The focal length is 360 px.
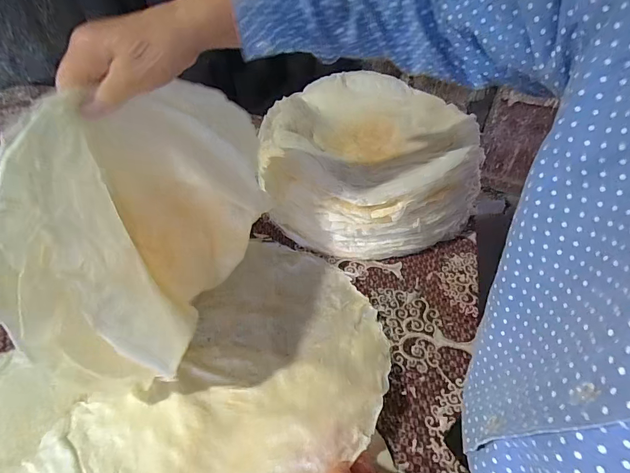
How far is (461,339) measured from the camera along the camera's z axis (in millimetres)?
437

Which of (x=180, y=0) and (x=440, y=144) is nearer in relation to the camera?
(x=180, y=0)

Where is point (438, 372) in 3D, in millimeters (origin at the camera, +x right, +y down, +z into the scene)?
(142, 157, 408)

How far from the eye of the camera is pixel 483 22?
25.5 cm

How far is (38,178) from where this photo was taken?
0.885 ft

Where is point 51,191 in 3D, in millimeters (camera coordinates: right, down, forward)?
(-195, -33, 277)

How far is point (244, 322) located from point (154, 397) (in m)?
0.124

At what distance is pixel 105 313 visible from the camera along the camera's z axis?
284mm

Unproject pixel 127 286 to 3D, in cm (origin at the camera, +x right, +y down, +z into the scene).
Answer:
(-16.0, 4.3, 31.5)

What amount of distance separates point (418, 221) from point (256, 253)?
23.6 centimetres

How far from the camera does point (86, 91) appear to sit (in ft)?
0.985

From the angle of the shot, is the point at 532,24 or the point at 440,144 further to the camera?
the point at 440,144

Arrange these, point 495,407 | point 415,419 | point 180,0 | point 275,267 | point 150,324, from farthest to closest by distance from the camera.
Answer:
point 275,267 > point 415,419 > point 150,324 > point 180,0 > point 495,407

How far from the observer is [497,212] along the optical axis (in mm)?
1753

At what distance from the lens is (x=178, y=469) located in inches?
13.22

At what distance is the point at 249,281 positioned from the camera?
0.498 m

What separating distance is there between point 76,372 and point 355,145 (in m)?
0.482

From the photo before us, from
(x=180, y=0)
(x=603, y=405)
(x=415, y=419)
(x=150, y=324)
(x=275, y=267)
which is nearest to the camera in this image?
(x=603, y=405)

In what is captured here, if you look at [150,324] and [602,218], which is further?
[150,324]

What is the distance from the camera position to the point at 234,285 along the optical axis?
0.489 metres

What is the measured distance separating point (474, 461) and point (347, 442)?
0.137m

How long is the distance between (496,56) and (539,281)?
0.545 ft

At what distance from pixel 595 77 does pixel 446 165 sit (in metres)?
0.295
